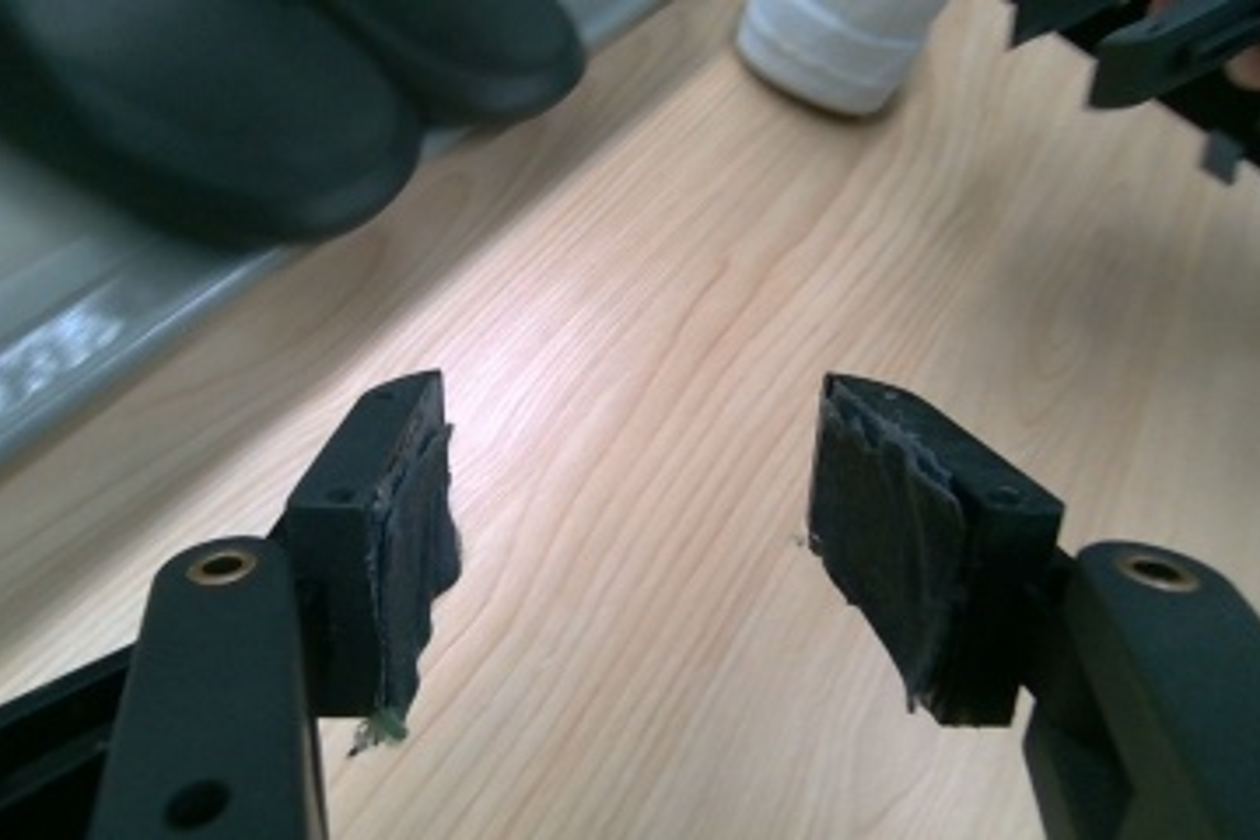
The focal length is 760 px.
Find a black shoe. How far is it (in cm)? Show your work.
Position in the image: (232, 117)
Edges: (1, 120), (418, 120)
Apparent span = 418 − 1 = 417 px
Physical span ≈ 11.8 cm
Distance from the camera = focal length × physical span ÷ apparent span = 760 × 11.8 ÷ 417 = 21.5 cm
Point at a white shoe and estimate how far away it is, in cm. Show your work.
Position in the image: (831, 47)
Edges: (743, 57), (915, 57)
Apparent span = 915 − 743 = 172 px
Physical span ≈ 7.4 cm
Distance from the camera = focal length × physical span ÷ apparent span = 760 × 7.4 ÷ 172 = 32.7 cm
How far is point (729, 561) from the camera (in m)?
0.233
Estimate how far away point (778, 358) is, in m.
0.278
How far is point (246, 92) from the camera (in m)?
0.223
